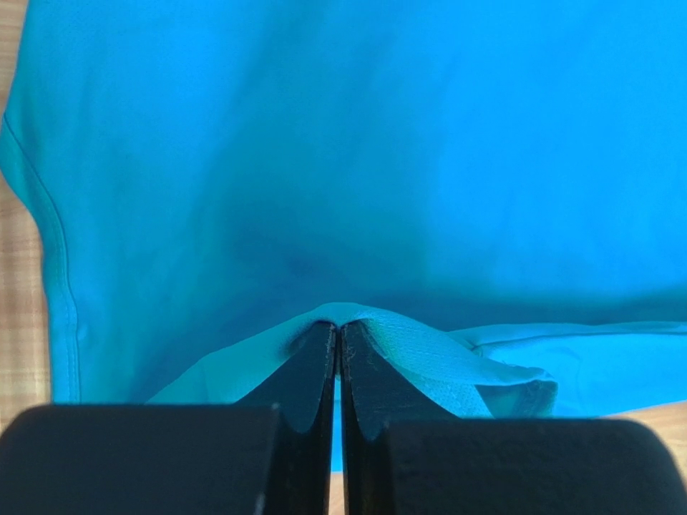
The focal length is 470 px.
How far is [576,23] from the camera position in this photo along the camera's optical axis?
0.887 feet

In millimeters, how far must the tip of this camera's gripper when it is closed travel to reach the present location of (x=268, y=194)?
114

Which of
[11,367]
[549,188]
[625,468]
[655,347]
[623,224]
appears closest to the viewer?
[625,468]

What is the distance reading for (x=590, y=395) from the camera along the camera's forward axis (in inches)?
13.13

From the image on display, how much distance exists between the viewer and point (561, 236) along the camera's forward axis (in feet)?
0.988

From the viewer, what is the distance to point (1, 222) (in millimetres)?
210

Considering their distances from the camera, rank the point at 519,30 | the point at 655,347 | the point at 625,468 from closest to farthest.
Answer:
1. the point at 625,468
2. the point at 519,30
3. the point at 655,347

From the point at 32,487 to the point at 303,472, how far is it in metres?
0.028

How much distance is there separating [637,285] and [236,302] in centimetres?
27.8

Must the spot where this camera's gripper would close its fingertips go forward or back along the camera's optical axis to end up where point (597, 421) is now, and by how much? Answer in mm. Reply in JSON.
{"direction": "back", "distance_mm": 117}

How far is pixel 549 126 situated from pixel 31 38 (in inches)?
10.73

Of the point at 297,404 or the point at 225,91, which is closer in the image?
the point at 297,404

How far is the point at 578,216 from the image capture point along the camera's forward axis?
0.301 meters

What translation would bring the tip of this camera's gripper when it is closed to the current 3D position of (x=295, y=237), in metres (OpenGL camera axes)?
(-0.025, 0.031, -0.103)

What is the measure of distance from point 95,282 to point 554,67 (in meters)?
0.279

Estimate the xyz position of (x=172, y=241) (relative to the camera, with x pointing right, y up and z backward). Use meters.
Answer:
(-0.087, 0.008, -0.234)

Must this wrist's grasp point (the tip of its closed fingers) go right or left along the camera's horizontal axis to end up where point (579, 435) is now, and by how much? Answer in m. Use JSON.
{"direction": "right", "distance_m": 0.018}

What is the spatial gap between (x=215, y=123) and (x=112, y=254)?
0.269 ft

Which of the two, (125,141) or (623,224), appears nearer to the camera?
(125,141)

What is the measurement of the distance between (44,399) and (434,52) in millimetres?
272

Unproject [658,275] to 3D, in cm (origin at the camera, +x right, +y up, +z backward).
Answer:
(22.7, -1.3, -33.2)

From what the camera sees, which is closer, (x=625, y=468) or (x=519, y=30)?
(x=625, y=468)

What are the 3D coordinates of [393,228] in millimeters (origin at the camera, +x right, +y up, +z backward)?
(29, 17, -267)

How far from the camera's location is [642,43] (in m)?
0.286

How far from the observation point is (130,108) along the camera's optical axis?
0.215 meters

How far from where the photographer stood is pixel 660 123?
0.303 m

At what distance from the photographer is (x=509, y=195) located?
0.930ft
